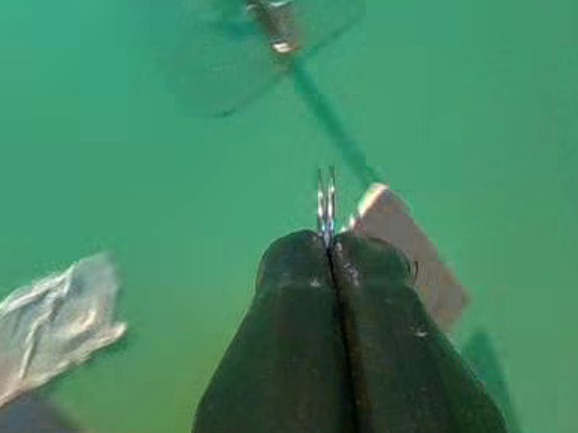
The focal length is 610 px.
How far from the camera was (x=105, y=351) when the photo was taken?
0.489ft

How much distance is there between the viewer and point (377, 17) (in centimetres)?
14.9

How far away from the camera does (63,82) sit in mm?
129

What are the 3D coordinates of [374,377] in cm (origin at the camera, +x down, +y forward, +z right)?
(1.7, 6.5, 0.9)

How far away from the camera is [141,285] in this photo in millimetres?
148

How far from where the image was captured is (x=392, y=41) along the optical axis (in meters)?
0.152

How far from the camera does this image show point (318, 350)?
2.66 inches

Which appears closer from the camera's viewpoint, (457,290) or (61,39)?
(61,39)

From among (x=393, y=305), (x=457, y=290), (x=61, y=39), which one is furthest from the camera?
(x=457, y=290)

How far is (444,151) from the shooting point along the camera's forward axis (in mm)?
165

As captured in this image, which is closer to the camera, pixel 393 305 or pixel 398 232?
pixel 393 305

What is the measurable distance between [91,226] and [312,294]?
8.0 cm

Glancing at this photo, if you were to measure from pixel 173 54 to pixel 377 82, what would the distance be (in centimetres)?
5.1

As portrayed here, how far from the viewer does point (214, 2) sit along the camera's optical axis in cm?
13.6

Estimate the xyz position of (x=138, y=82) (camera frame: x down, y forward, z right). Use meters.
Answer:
(-0.030, 0.135, -0.034)

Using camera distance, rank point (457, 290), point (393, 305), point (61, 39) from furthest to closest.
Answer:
point (457, 290) > point (61, 39) > point (393, 305)

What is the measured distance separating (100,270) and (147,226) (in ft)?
0.050

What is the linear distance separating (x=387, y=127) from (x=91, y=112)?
7.3 cm

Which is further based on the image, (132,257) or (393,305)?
(132,257)

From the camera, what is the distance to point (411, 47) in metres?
0.154

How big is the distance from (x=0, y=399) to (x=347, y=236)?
0.097 metres

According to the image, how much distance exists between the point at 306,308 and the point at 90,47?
0.280ft

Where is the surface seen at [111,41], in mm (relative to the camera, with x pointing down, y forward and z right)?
(-38, 130, -39)
